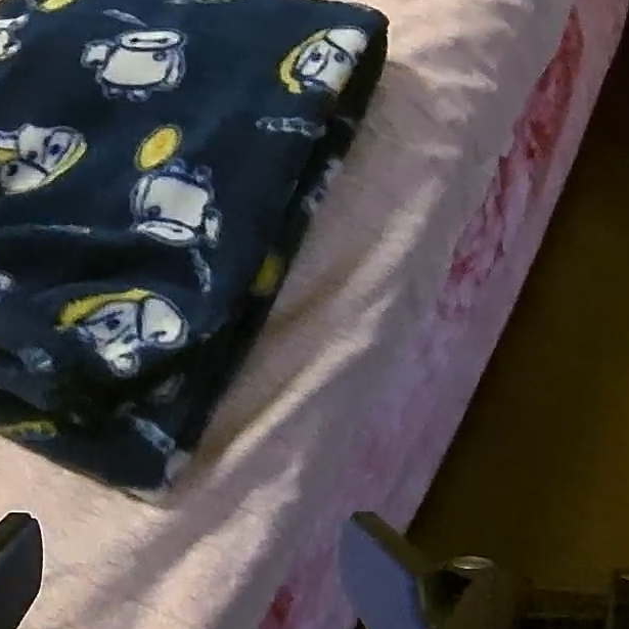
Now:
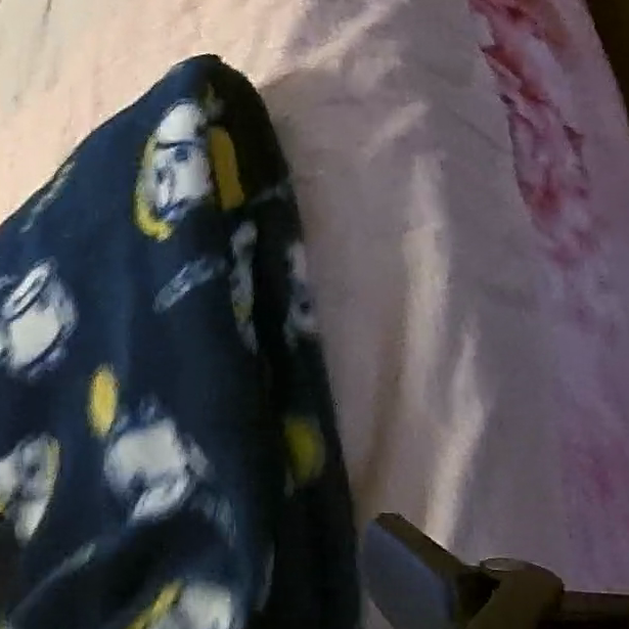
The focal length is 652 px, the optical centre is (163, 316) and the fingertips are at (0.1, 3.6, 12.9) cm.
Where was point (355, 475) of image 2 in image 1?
[274, 316]
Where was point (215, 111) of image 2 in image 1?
[365, 46]
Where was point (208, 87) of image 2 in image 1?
[371, 33]
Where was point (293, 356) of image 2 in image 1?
[295, 216]
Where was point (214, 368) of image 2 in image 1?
[267, 186]
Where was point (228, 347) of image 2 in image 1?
[284, 181]
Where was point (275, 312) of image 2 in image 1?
[305, 185]
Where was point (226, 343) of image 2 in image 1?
[285, 178]
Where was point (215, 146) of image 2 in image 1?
[353, 65]
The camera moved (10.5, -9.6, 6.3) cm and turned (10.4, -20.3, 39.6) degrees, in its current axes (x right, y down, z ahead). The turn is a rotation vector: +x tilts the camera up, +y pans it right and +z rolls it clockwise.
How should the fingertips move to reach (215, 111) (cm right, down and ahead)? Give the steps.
In image 1: (365, 46)
Lens distortion: large, but it has little effect on this depth
Without the rotation = (365, 46) rotated by (-10.4, 20.3, -39.6) degrees = (404, -2)
Disparity in x = 404 - 215 = 189 px
Pixels from centre = 404 - 163 = 241 px
Depth = (focal length × move right - pixels from centre × move ahead) / disparity = (652 × 10.5 - 241 × 6.3) / 189 = (6846 - 1518.3) / 189 = 5327.7 / 189 = 28.2 cm
Right of the camera ≈ 2.3 cm
Down from the camera ≈ -9.2 cm
Offset = (right, down, depth) - fingertips = (2.3, -9.2, 28.2) - (0.1, 3.6, 12.9) = (2.2, -12.8, 15.3) cm
If I closed now, would that point be between the fingertips? no
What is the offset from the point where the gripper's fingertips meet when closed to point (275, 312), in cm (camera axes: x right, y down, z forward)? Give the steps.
In image 1: (305, 185)
Lens distortion: small
Without the rotation = (305, 185) rotated by (-10.4, 20.3, -39.6) degrees = (455, 142)
Disparity in x = 455 - 275 = 180 px
Pixels from centre = 455 - 163 = 292 px
Depth = (focal length × move right - pixels from centre × move ahead) / disparity = (652 × 10.5 - 292 × 6.3) / 180 = (6846 - 1839.6) / 180 = 5006.4 / 180 = 27.8 cm
Right of the camera = (x - centre x) × depth / focal length = (275 - 163) × 27.8 / 652 = 4.8 cm
Down from the camera = (y - centre y) × depth / focal length = (312 - 316) × 27.8 / 652 = -0.2 cm
Offset = (right, down, depth) - fingertips = (4.8, -0.2, 27.8) - (0.1, 3.6, 12.9) = (4.7, -3.8, 14.9) cm
If I closed now, would that point be between the fingertips? no
